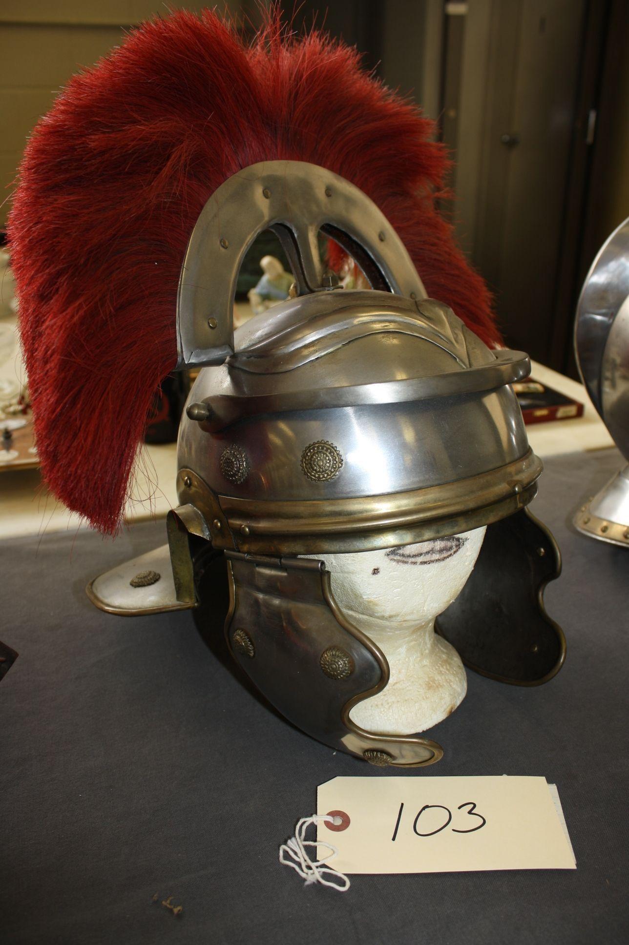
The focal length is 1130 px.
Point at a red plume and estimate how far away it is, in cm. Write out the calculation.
Pixel: (157, 196)
Edge pixels: (29, 374), (354, 53)
Span in pixels = √((354 − 29)² + (374 − 53)²) = 457 px
True span ≈ 24.6 cm
Distance from the camera = focal length × true span / span in pixels = 1130 × 24.6 / 457 = 60.8 cm
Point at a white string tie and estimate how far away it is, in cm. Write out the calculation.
Pixel: (310, 866)
Edge pixels: (295, 829), (338, 891)
Span in pixels = √((338 − 295)² + (891 − 829)²) = 75 px
True span ≈ 3.8 cm
Distance from the camera = focal length × true span / span in pixels = 1130 × 3.8 / 75 = 57.3 cm
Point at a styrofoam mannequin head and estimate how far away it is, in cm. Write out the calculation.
Pixel: (408, 626)
Edge pixels: (408, 544), (409, 733)
Span in pixels = √((409 − 408)² + (733 − 544)²) = 189 px
True span ≈ 10.2 cm
Distance from the camera = focal length × true span / span in pixels = 1130 × 10.2 / 189 = 61.0 cm
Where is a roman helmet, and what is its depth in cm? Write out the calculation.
Pixel: (284, 376)
Edge pixels: (137, 36), (438, 756)
Span in pixels = √((438 − 137)² + (756 − 36)²) = 780 px
True span ≈ 41.2 cm
Distance from the camera = focal length × true span / span in pixels = 1130 × 41.2 / 780 = 59.7 cm
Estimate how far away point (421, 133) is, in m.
0.719
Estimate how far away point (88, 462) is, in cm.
62.0
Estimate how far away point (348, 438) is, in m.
0.550
